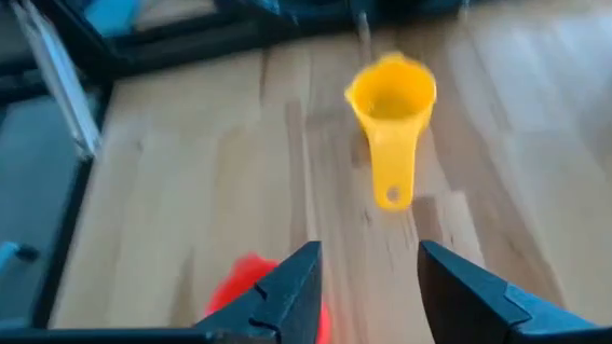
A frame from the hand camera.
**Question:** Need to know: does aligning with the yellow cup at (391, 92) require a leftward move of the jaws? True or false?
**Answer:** false

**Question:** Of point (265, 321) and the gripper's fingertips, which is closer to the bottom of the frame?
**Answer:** point (265, 321)

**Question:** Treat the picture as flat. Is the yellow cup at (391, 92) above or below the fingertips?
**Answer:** above

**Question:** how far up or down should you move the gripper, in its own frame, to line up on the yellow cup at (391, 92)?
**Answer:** up: 1.2 inches

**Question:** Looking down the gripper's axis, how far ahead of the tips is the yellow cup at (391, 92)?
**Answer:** 9.6 inches

